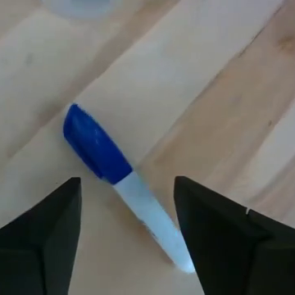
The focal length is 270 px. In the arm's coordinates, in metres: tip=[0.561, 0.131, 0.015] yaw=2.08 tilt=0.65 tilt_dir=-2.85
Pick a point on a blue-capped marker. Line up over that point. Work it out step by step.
Blue-capped marker: at (122, 188)
Going straight down, the gripper lands at: (128, 193)
Offset right in the picture ~ -0.002 m
Offset up in the picture ~ 0.002 m
Picture right, in the arm's axes = (cos(yaw), sin(yaw)) = (cos(2.08), sin(2.08)) = (-0.487, 0.873)
Picture up, in the arm's axes = (-sin(yaw), cos(yaw)) = (-0.873, -0.487)
Move = offset right * picture right + offset up * picture up = -0.002 * (-0.487, 0.873) + 0.002 * (-0.873, -0.487) = (-0.001, -0.003) m
New position = tip + move = (0.561, 0.131) + (-0.001, -0.003) = (0.560, 0.128) m
Distance to move = sqrt((-0.001)**2 + (-0.003)**2) = 0.003 m
Lined up already (within 0.02 m)? 0.003 < 0.02, so yes
